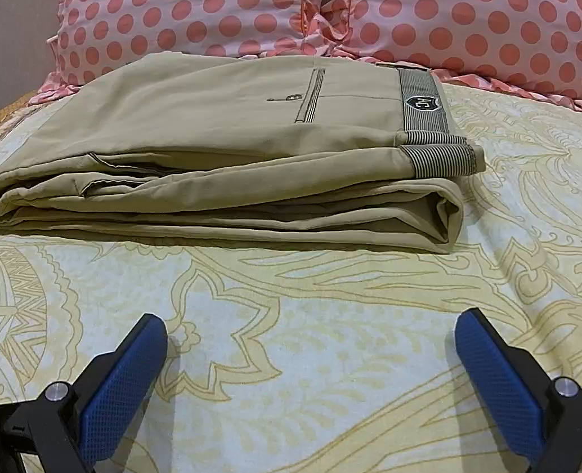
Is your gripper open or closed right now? It is open.
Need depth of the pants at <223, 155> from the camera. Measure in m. Around 0.158 m.
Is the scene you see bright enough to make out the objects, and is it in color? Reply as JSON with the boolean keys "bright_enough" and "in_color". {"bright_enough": true, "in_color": true}
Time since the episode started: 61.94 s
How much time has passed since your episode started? 61.94 s have passed since the episode started.
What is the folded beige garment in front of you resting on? It is resting on a pale sheet with a yellowish floral pattern.
